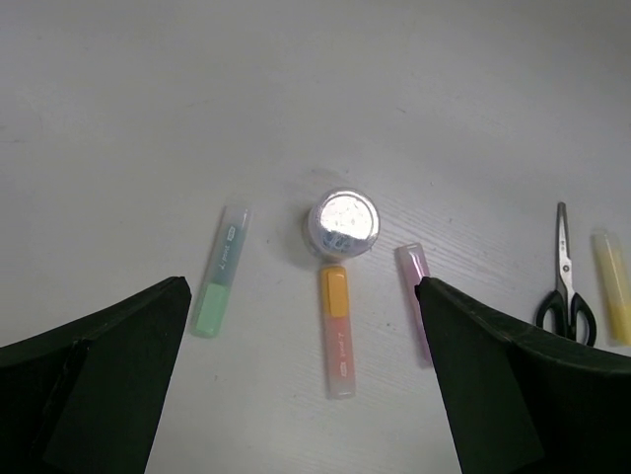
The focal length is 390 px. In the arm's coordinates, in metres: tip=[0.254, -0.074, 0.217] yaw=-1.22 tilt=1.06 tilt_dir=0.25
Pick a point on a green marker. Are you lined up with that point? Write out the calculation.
Green marker: at (211, 303)
Going straight down, the gripper lands at: (271, 297)
Offset right in the image ≈ -0.052 m
Offset up in the image ≈ -0.005 m
Image right, in the arm's axes = (cos(yaw), sin(yaw)) = (cos(-1.22), sin(-1.22)) = (0.344, -0.939)
Image up, in the arm's axes = (-sin(yaw), cos(yaw)) = (0.939, 0.344)
Move = offset right × image right + offset up × image up = -0.052 × (0.344, -0.939) + (-0.005) × (0.939, 0.344) = (-0.023, 0.047) m
New position = tip + move = (0.254, -0.074) + (-0.023, 0.047) = (0.231, -0.027) m
Length of the move = √((-0.023)² + 0.047²) = 0.052 m
Lined up (within 0.02 m)? 0.052 ≥ 0.02, so no
